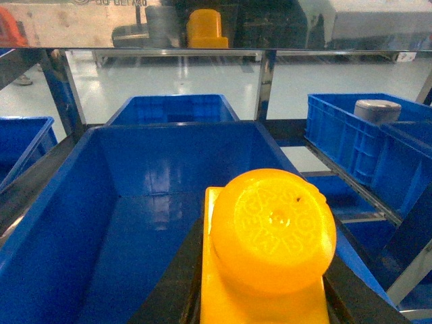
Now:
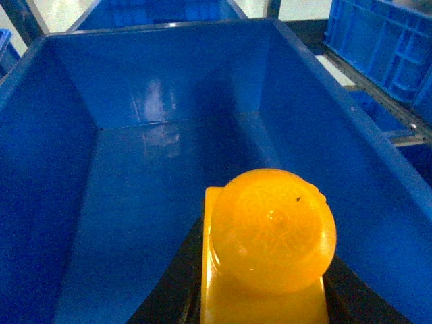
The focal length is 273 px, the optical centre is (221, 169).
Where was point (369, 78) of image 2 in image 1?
[339, 165]
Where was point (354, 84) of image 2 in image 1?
[329, 169]
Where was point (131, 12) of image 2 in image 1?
[151, 109]
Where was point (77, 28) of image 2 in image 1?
[113, 121]
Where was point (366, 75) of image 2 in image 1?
[337, 163]
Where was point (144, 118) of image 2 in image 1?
[155, 189]
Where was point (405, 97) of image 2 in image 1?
[365, 181]
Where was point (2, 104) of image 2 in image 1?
[66, 173]
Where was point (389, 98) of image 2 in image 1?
[355, 181]
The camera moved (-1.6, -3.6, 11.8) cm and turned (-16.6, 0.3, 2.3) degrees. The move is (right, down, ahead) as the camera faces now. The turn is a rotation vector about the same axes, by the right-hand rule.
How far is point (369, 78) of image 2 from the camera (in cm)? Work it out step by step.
Same point in image 1: (339, 165)
Lens distortion: small
With the camera's turn undone = (339, 165) rotated by (16.6, -0.3, -2.3) degrees = (341, 78)
Shift in x = 341 - 369 = -28 px
Pixels from centre = 341 - 221 = 120 px
Depth = (focal length · move right - pixels from centre · move ahead) / shift = (273 · (-1.6) - 120 · 11.8) / (-28) = (-436.8 - 1416) / (-28) = -1852.8 / (-28) = 66.2 cm
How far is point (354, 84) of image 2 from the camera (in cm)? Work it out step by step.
Same point in image 1: (329, 169)
Lens distortion: small
With the camera's turn undone = (329, 169) rotated by (16.6, -0.3, -2.3) degrees = (331, 83)
Shift in x = 331 - 354 = -23 px
Pixels from centre = 331 - 221 = 110 px
Depth = (focal length · move right - pixels from centre · move ahead) / shift = (273 · (-1.6) - 110 · 11.8) / (-23) = (-436.8 - 1298) / (-23) = -1734.8 / (-23) = 75.4 cm
